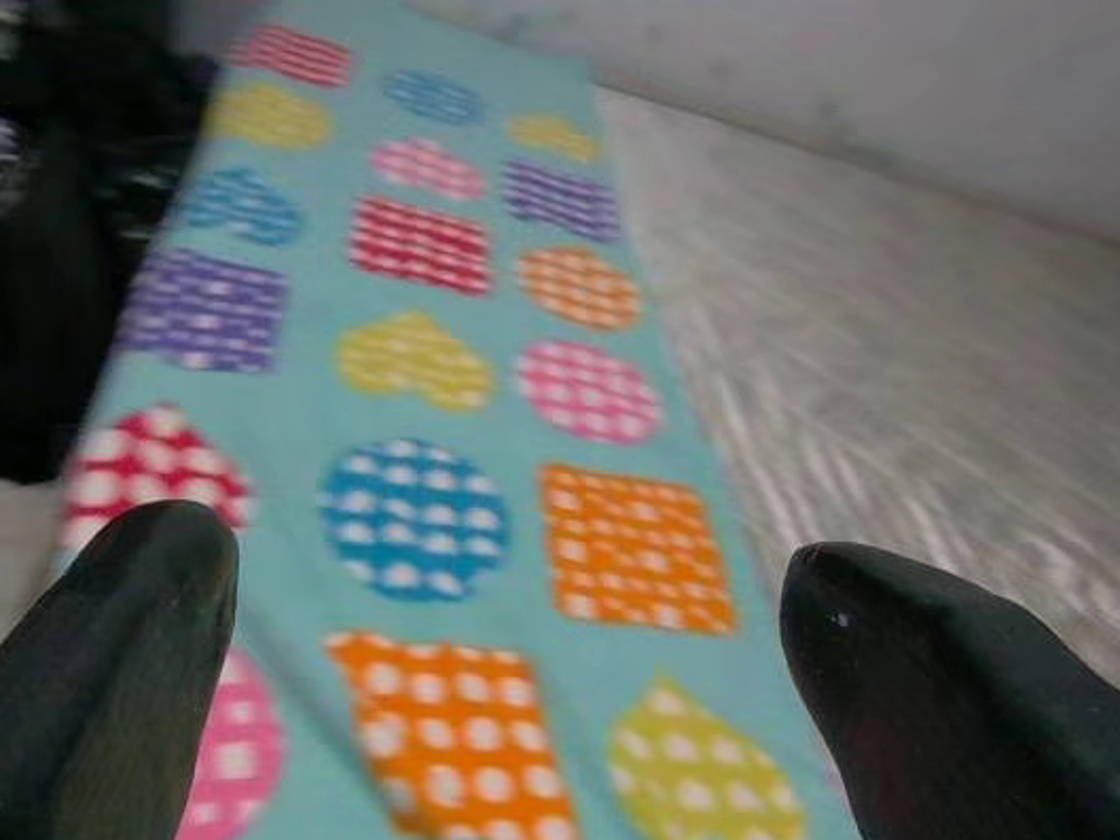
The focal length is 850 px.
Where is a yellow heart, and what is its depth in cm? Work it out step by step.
Pixel: (396, 354)
Edges: (340, 340), (492, 373)
Span in pixels = sqrt((492 - 340)^2 + (373 - 340)^2) = 156 px
Real span: about 12.3 cm
Distance = focal length * real span / span in pixels = 850 * 12.3 / 156 = 67.0 cm
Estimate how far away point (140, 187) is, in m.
0.844
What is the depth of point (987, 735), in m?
0.065
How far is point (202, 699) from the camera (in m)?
0.090
